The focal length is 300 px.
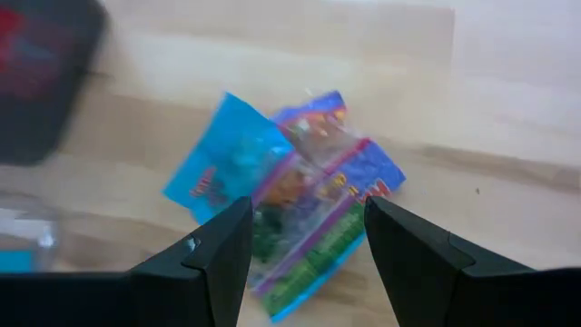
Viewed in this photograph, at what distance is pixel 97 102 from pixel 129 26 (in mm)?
56

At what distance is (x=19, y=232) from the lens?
6.95 inches

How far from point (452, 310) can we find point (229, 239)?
0.052 m

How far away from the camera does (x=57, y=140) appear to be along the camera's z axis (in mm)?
182

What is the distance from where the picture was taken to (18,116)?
0.177 meters

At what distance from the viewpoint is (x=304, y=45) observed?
0.183m

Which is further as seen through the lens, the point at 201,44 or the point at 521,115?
the point at 201,44

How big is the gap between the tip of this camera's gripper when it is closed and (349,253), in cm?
4.6

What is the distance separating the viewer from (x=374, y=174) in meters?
0.151

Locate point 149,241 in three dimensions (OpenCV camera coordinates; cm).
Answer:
(-7.9, 4.5, 16.7)

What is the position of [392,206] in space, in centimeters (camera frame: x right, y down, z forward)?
(3.4, 1.4, 9.6)

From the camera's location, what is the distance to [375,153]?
15.3 cm

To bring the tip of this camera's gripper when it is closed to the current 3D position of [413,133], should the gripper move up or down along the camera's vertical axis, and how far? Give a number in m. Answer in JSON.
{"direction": "up", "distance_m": 0.034}

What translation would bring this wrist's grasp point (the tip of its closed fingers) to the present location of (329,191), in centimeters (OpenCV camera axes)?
(1.0, -0.4, 3.8)

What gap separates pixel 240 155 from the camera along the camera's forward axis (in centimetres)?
14.9

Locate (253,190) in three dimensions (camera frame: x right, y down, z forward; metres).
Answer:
(-0.018, 0.014, 0.150)

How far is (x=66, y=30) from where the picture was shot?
197 millimetres

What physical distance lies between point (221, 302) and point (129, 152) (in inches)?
5.69

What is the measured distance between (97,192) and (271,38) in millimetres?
142

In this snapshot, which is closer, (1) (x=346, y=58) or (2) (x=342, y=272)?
(2) (x=342, y=272)

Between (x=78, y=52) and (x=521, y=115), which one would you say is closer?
(x=521, y=115)

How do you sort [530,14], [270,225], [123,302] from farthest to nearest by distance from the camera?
[530,14] > [270,225] > [123,302]

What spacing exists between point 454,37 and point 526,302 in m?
0.172

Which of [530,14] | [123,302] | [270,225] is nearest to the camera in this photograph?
[123,302]

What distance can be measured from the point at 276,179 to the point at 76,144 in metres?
0.135

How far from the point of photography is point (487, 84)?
0.545 ft

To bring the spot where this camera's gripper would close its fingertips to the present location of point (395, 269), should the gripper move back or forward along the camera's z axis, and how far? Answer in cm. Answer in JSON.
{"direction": "back", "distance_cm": 2.4}
